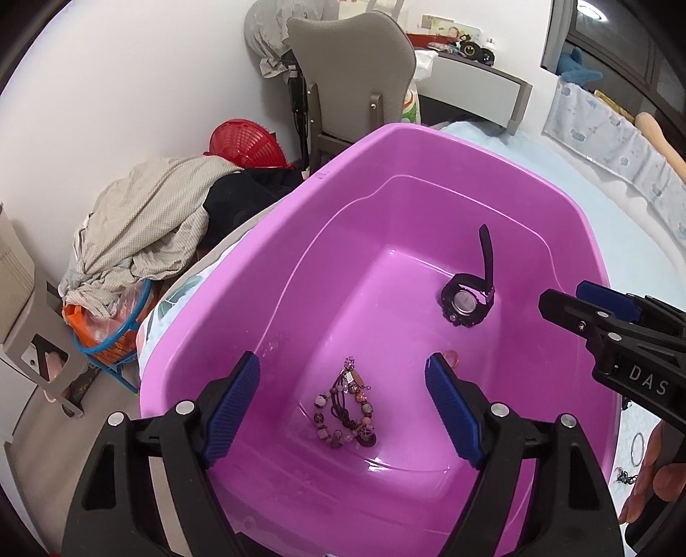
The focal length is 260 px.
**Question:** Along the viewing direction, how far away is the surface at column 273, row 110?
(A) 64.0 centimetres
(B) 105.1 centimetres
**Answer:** B

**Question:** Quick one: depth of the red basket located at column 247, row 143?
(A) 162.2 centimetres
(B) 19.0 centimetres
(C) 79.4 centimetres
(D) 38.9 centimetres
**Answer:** C

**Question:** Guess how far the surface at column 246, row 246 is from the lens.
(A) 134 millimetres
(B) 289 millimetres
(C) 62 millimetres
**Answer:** A

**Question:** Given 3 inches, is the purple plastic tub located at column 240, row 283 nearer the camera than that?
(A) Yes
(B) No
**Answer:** B

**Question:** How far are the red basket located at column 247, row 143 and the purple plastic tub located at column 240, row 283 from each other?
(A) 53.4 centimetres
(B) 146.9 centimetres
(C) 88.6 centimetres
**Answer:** C

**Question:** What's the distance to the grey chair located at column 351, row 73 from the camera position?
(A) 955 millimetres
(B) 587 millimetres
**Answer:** B

